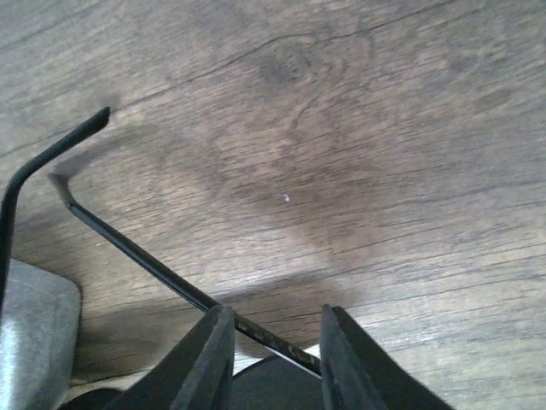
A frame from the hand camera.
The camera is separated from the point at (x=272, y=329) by 13.4cm.
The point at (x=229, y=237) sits 13.2cm from the camera.
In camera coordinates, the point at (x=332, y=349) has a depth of 7.8cm.
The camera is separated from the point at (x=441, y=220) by 11.6cm.
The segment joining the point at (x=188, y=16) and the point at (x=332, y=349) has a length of 12.0cm.
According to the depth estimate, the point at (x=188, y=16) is 12.1cm from the camera.
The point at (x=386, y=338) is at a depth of 12.6cm.
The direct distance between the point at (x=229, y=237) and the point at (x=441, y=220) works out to 7.8cm.
